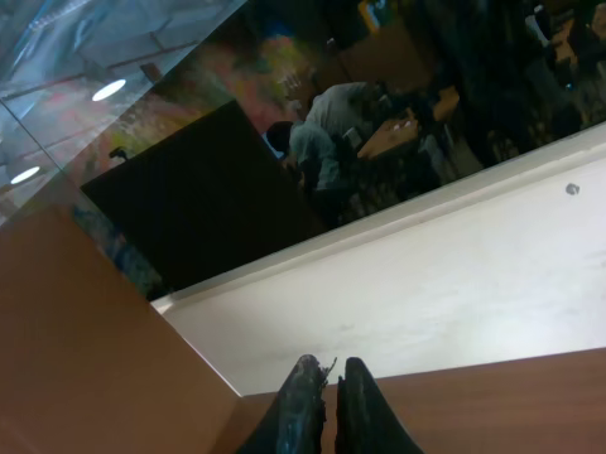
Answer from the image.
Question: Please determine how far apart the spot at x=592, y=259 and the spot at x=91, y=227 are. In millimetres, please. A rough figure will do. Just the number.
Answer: 1181

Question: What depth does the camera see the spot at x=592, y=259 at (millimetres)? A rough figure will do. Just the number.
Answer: 626

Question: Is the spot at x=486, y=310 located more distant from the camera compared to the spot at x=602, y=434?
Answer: Yes

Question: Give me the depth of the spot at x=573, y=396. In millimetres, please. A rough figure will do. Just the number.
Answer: 661

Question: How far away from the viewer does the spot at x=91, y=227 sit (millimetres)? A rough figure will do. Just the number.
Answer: 1168

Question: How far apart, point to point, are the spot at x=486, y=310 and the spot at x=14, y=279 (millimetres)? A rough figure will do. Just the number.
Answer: 1018

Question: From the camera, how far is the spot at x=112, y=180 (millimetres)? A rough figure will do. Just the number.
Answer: 1142

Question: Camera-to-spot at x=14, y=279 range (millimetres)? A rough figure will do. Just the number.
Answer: 963

